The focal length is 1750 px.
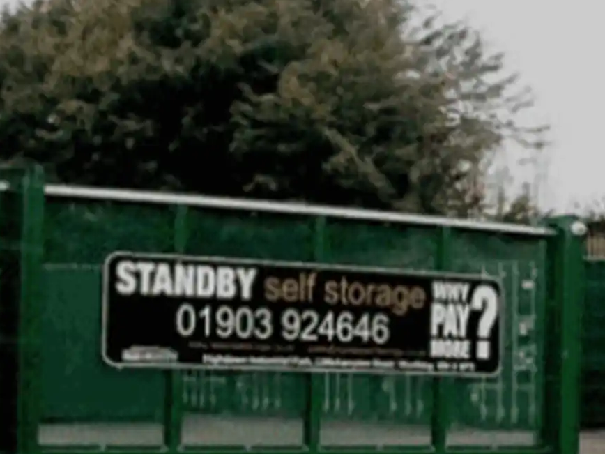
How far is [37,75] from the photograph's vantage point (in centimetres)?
3681

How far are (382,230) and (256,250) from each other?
1.22 meters

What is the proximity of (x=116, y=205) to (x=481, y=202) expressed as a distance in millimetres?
22260

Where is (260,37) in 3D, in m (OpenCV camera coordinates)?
(-0.76, -3.38, 31.40)

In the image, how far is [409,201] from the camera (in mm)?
30938

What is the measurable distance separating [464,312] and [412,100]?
17.7m

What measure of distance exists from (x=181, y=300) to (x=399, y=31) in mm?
22954

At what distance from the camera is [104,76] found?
106ft

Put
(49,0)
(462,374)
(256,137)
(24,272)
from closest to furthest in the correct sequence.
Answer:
(24,272), (462,374), (256,137), (49,0)

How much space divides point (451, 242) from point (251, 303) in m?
2.02

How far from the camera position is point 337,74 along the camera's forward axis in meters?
31.0

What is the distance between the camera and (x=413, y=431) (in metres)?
14.0

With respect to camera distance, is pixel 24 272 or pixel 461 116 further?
pixel 461 116

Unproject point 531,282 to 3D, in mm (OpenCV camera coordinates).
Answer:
(1906, 461, 14727)

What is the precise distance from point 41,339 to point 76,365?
424 mm

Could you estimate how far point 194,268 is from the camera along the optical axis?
12.7 m

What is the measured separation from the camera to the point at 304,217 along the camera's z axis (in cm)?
1337

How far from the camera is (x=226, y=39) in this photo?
103 ft

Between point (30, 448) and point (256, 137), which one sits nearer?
point (30, 448)

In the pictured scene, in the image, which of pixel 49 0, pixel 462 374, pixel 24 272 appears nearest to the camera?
pixel 24 272

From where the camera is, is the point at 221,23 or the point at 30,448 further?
the point at 221,23

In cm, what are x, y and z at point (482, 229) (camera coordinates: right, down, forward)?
(145, 2, 1423)

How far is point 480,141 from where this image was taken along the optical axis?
109ft
